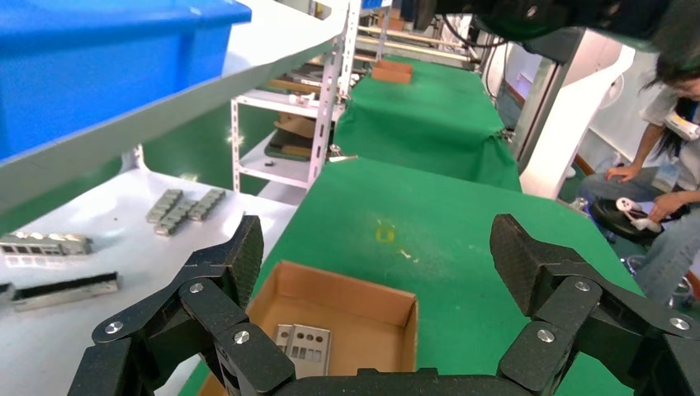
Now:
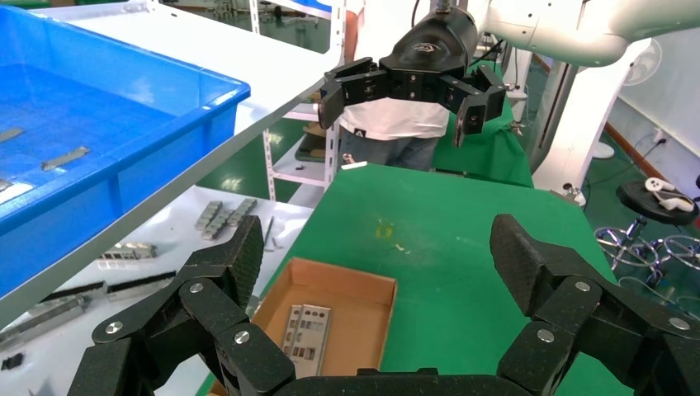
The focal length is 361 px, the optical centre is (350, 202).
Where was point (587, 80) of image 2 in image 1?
[569, 96]
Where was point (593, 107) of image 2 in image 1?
[573, 123]
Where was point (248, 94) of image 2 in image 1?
[248, 17]
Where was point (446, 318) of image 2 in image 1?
[473, 345]
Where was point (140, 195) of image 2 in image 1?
[56, 132]
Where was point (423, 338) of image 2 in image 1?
[450, 372]
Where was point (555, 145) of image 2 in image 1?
[533, 159]
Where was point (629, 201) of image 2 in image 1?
[602, 219]
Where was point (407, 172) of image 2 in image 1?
[403, 170]
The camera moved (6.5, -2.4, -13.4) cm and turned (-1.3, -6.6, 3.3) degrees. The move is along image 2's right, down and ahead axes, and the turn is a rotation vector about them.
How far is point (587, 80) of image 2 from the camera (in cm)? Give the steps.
Same point in image 1: (569, 96)
Lens distortion: small
Corrected for the turn = (569, 96) rotated by (1.3, 6.6, -3.3) degrees = (625, 63)
Parallax in x = 625 - 587 = 38 px
Pixels from centre = 625 - 350 = 275 px
Depth = (focal length * move right - pixels from centre * move ahead) / parallax = (361 * 6.5 - 275 * (-13.4)) / 38 = (2346.5 - (-3685)) / 38 = 6031.5 / 38 = 158.7 cm
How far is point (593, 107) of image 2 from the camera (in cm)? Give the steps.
Same point in image 1: (573, 123)
Lens distortion: small
Corrected for the turn = (573, 123) rotated by (1.3, 6.6, -3.3) degrees = (631, 92)
Parallax in x = 631 - 593 = 38 px
Pixels from centre = 631 - 350 = 281 px
Depth = (focal length * move right - pixels from centre * move ahead) / parallax = (361 * 6.5 - 281 * (-13.4)) / 38 = (2346.5 - (-3765.4)) / 38 = 6111.9 / 38 = 160.8 cm
